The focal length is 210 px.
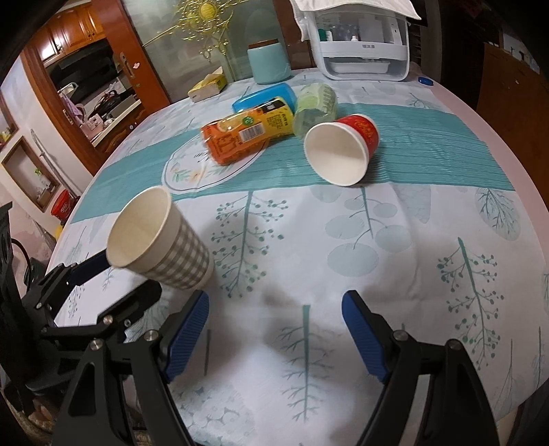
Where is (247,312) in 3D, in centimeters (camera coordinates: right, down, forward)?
(-2.3, 6.3, 16.5)

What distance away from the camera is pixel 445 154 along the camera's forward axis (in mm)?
208

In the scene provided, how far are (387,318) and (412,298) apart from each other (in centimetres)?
2.7

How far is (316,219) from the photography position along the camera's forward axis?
7.88 inches

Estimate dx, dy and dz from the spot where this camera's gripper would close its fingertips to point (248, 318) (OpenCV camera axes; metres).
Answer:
(-0.023, 0.031, 0.033)

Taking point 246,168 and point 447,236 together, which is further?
point 246,168

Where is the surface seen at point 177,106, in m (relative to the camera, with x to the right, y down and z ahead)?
(-0.361, -0.481, 0.606)

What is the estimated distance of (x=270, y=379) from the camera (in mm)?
132

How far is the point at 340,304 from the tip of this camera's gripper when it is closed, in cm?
5.7

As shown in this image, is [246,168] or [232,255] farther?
[246,168]

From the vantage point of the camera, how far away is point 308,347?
0.140 meters

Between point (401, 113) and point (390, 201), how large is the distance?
231 millimetres

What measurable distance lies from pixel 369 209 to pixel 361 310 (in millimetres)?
129

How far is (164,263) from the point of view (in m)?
0.132

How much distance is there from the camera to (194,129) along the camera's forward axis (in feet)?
1.331

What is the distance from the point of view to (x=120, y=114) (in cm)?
114.7

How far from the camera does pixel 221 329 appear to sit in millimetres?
161

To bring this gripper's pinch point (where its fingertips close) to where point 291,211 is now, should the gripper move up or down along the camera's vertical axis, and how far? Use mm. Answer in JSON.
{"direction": "up", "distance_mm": 61}

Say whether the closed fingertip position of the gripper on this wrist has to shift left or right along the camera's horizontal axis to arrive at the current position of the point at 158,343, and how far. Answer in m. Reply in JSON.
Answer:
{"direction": "left", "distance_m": 0.050}

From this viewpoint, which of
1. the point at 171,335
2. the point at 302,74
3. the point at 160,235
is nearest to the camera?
the point at 171,335

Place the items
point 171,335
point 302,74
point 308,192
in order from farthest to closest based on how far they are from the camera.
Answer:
point 302,74
point 308,192
point 171,335

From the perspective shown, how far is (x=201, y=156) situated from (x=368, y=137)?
0.260 metres

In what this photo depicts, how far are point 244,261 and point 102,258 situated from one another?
0.481ft

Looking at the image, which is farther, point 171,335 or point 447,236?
point 447,236

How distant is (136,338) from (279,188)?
23.4cm

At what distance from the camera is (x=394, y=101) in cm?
30.9

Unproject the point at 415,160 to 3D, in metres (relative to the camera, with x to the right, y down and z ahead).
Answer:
(0.181, -0.098, 0.214)
